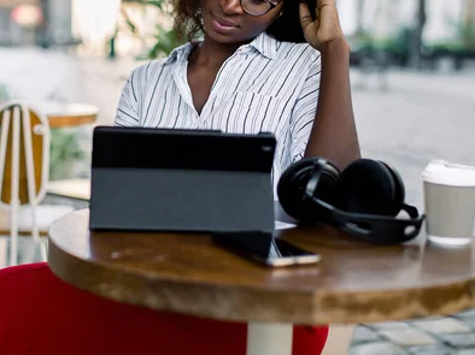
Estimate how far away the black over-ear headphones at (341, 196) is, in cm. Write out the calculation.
Edges: (279, 177), (424, 218)
Physical size across the line of sight: about 23.4 cm
Apparent size = sqrt((424 - 279)^2 + (218 - 177)^2) = 151 px
Focal length: about 860 px
Depth = focal length * physical size / apparent size = 860 * 23.4 / 151 = 133.3 cm
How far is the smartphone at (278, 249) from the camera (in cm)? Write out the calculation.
Edges: (213, 235), (320, 260)
Physical size across the line of sight: about 15.0 cm
Apparent size = sqrt((320 - 213)^2 + (260 - 235)^2) = 110 px
Depth = focal length * physical size / apparent size = 860 * 15.0 / 110 = 117.3 cm
